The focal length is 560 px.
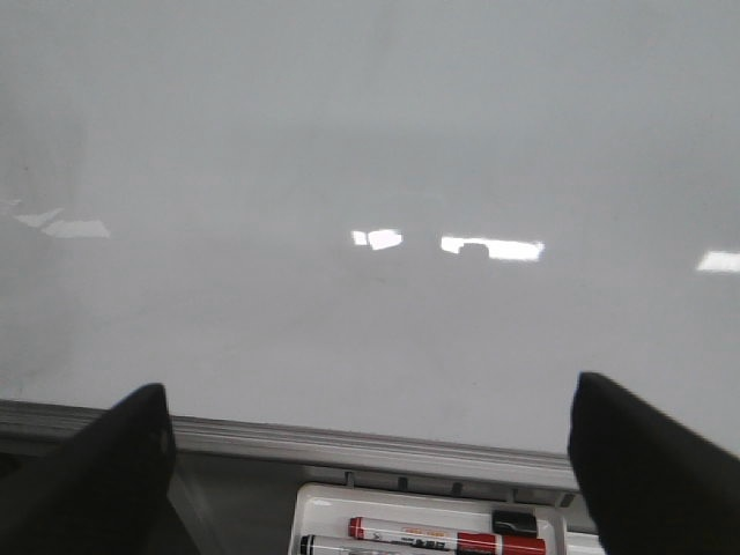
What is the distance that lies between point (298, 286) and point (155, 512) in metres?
0.205

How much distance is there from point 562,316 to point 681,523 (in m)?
0.226

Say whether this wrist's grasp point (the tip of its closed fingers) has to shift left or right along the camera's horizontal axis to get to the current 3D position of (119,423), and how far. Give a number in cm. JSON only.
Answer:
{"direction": "left", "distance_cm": 4.3}

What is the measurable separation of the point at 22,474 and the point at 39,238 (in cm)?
27.3

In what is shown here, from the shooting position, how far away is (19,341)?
323 millimetres

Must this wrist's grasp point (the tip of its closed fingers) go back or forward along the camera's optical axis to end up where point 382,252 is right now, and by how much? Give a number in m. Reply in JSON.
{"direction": "forward", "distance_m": 0.182}

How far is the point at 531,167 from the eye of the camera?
0.287m

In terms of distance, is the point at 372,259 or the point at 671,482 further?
the point at 372,259

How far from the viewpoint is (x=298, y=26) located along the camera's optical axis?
0.287 m

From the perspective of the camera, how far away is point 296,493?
44.8 cm

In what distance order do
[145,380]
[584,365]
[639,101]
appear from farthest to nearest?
[145,380] > [584,365] > [639,101]

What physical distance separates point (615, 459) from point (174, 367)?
10.62 inches

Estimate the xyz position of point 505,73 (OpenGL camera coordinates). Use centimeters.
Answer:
(6.5, 9.5, -28.2)

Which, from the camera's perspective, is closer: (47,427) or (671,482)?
(671,482)

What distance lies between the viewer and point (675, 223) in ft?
0.938

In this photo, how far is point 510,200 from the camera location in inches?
11.43

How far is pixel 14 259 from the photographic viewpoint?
12.49 inches

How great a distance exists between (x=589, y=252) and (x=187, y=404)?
232 millimetres

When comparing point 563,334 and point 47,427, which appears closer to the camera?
point 563,334

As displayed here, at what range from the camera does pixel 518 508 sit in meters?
0.426

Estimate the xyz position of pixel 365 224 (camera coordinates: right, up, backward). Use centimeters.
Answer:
(-0.5, 2.1, -29.8)

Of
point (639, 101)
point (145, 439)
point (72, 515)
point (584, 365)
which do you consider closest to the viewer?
point (72, 515)

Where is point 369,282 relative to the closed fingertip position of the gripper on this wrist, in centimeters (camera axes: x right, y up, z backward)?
(-0.3, 2.3, -18.5)

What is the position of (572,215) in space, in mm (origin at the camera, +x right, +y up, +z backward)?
(101, 25, -289)

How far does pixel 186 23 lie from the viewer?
291mm

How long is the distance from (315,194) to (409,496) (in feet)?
0.855

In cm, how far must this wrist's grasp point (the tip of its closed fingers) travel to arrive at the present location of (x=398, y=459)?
20.7
